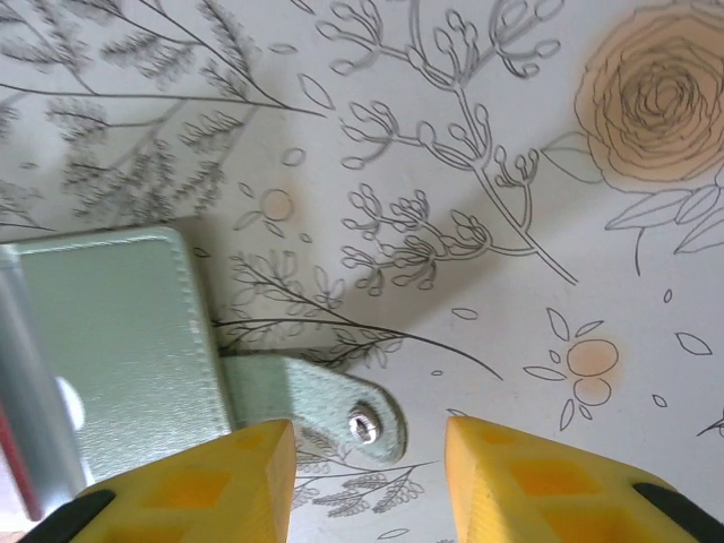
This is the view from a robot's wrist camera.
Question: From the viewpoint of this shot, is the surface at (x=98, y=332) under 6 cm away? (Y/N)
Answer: N

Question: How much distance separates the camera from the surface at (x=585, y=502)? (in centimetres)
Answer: 5.9 cm

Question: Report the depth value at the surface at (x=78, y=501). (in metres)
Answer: 0.061 m

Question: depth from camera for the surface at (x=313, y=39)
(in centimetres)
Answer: 10.8 cm

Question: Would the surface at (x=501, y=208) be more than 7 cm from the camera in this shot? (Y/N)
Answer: Y

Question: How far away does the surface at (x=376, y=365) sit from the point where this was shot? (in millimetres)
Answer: 129 mm

